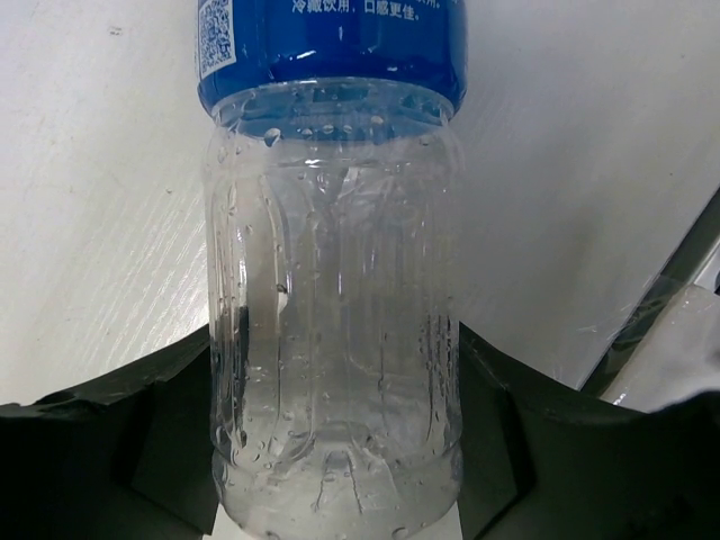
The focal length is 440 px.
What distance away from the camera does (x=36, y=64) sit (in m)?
0.139

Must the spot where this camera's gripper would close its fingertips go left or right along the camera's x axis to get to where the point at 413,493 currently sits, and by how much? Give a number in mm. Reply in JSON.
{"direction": "right", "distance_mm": 18}

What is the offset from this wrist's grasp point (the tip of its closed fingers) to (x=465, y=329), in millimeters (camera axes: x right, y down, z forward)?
(36, -1, -24)

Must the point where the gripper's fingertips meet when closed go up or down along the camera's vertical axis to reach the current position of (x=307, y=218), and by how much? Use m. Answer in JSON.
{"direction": "up", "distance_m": 0.028}

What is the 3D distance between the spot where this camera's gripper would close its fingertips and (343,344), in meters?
0.058

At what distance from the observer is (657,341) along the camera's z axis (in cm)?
14.8

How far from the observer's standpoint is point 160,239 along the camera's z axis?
0.483 ft

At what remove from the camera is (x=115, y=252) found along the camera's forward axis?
0.148 m

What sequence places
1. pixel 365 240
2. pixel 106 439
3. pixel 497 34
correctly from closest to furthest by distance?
pixel 106 439
pixel 365 240
pixel 497 34

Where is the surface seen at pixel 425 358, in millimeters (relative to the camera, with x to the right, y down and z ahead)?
(15, 19, 99)

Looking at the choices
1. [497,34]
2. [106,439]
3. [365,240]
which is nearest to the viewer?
[106,439]

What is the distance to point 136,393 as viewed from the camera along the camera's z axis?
0.077 m

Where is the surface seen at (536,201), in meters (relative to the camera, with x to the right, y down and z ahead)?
(0.058, -0.024, 0.146)

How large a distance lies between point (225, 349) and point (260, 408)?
1.6cm

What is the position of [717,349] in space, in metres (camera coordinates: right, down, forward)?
(0.121, 0.025, 0.148)

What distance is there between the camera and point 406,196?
0.093 m

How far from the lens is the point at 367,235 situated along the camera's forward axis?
0.091 meters

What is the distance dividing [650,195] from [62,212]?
196 millimetres

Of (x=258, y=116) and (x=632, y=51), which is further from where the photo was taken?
(x=632, y=51)

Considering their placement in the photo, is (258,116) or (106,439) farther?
(258,116)

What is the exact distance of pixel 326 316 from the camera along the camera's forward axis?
0.091 meters

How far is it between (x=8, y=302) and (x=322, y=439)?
0.130 meters

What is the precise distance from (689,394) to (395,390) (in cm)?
12.1

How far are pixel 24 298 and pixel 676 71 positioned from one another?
22.9cm

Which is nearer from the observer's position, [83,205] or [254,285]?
[254,285]

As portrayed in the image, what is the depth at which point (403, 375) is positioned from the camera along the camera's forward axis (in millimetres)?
96

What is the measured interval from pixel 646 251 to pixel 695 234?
0.017 meters
